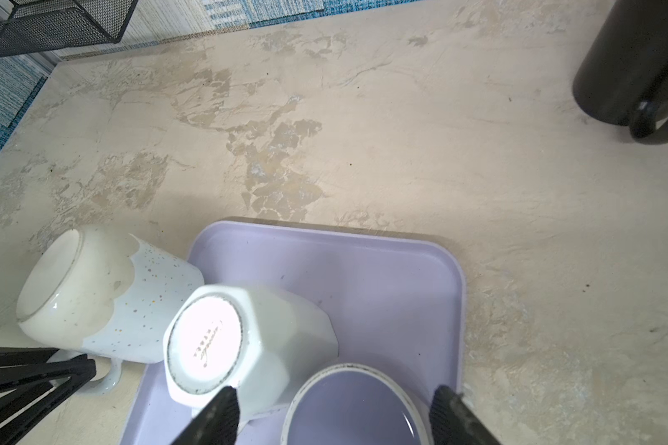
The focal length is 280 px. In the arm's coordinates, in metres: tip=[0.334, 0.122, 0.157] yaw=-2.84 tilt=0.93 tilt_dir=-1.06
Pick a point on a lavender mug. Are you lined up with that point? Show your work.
Lavender mug: pixel (355, 436)
Where the gripper would land if lowered vertically: (361, 398)
Gap right in the image ≈ -0.004 m
Gap up in the image ≈ -0.016 m
Image right, in the arm's axes = (cos(yaw), sin(yaw)) = (cos(-2.84), sin(-2.84)) = (-0.955, -0.297)
Image up, in the arm's axes = (-sin(yaw), cos(yaw)) = (0.297, -0.955)
Move = gap right · image right + gap up · image up = -0.004 · (-0.955, -0.297) + (-0.016) · (0.297, -0.955) = (-0.001, 0.016) m
New position = tip + move = (0.334, 0.122) + (-0.001, 0.016) = (0.333, 0.138) m
Length of the move = √((-0.001)² + 0.016²) = 0.016 m
Lined up (within 0.02 m)? 0.016 < 0.02, so yes
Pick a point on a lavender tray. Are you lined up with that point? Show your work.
Lavender tray: pixel (372, 276)
Where the gripper would land if lowered vertically: (361, 398)
Gap right in the image ≈ 0.000 m
Gap up in the image ≈ 0.086 m
Image right, in the arm's axes = (cos(yaw), sin(yaw)) = (cos(-2.84), sin(-2.84)) = (-0.955, -0.297)
Image up, in the arm's axes = (-sin(yaw), cos(yaw)) = (0.297, -0.955)
Move = gap right · image right + gap up · image up = 0.000 · (-0.955, -0.297) + 0.086 · (0.297, -0.955) = (0.026, -0.082) m
New position = tip + move = (0.334, 0.122) + (0.026, -0.082) = (0.360, 0.040) m
Length of the move = √(0.026² + (-0.082)²) = 0.086 m
Lined up (within 0.02 m)? 0.086 ≥ 0.02, so no
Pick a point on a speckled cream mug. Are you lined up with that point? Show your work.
Speckled cream mug: pixel (112, 302)
Where the gripper would land if lowered vertically: (361, 398)
Gap right in the image ≈ -0.175 m
Gap up in the image ≈ 0.058 m
Image right, in the arm's axes = (cos(yaw), sin(yaw)) = (cos(-2.84), sin(-2.84)) = (-0.955, -0.297)
Image up, in the arm's axes = (-sin(yaw), cos(yaw)) = (0.297, -0.955)
Move = gap right · image right + gap up · image up = -0.175 · (-0.955, -0.297) + 0.058 · (0.297, -0.955) = (0.184, -0.003) m
New position = tip + move = (0.334, 0.122) + (0.184, -0.003) = (0.518, 0.119) m
Length of the move = √(0.184² + (-0.003)²) = 0.184 m
Lined up (within 0.02 m)? 0.184 ≥ 0.02, so no
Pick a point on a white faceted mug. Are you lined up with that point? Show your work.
White faceted mug: pixel (242, 341)
Where the gripper would land if lowered vertically: (361, 398)
Gap right in the image ≈ -0.052 m
Gap up in the image ≈ 0.025 m
Image right, in the arm's axes = (cos(yaw), sin(yaw)) = (cos(-2.84), sin(-2.84)) = (-0.955, -0.297)
Image up, in the arm's axes = (-sin(yaw), cos(yaw)) = (0.297, -0.955)
Move = gap right · image right + gap up · image up = -0.052 · (-0.955, -0.297) + 0.025 · (0.297, -0.955) = (0.057, -0.008) m
New position = tip + move = (0.334, 0.122) + (0.057, -0.008) = (0.391, 0.114) m
Length of the move = √(0.057² + (-0.008)²) = 0.058 m
Lined up (within 0.02 m)? 0.058 ≥ 0.02, so no
